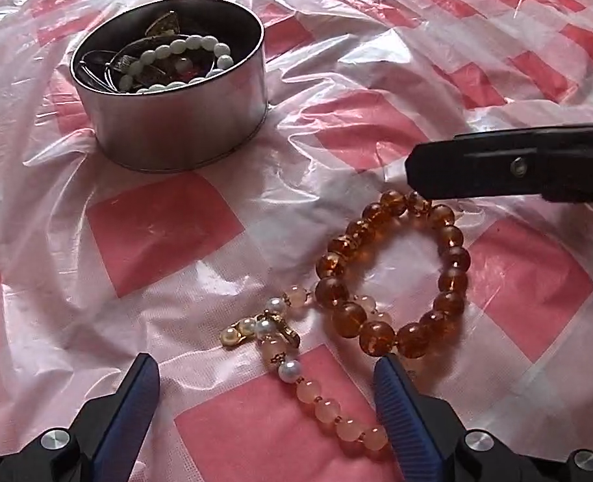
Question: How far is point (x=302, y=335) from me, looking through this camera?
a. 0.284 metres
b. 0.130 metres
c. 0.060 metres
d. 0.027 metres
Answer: b.

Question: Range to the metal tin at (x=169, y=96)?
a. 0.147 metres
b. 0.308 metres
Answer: a.

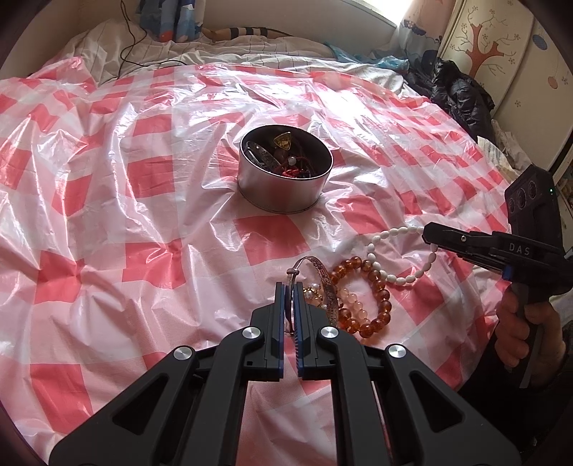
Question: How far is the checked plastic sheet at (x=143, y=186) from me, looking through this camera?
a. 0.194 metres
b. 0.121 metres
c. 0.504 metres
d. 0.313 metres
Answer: a.

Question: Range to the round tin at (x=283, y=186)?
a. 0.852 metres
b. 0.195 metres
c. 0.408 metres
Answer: b.

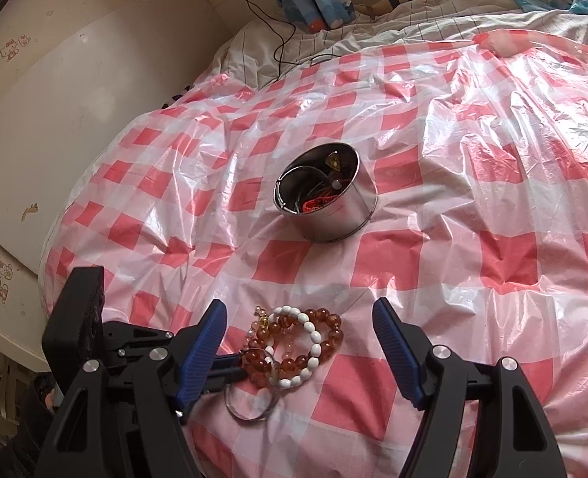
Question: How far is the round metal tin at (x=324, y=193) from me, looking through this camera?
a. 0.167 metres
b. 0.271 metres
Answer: b.

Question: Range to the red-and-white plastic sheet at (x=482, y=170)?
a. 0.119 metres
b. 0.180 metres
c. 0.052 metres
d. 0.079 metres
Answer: b.

